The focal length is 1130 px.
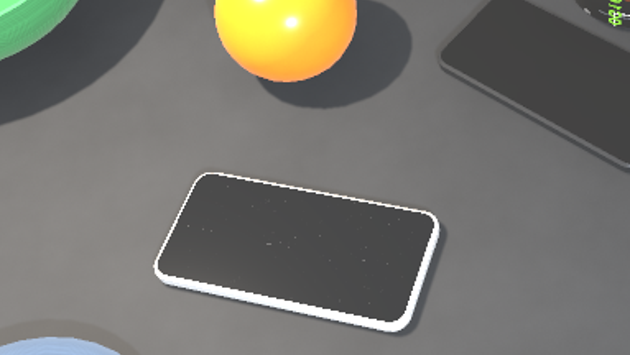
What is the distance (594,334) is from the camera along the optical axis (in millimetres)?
559

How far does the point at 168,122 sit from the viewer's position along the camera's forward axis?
0.696m

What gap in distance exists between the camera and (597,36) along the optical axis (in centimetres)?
65.3

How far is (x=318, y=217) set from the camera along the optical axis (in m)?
0.625

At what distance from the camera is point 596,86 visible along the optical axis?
0.633m

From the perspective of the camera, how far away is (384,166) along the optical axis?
64.4 cm

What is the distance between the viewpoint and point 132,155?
0.687m

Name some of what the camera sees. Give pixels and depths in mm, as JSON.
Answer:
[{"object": "phone", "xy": [300, 250], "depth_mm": 615}]
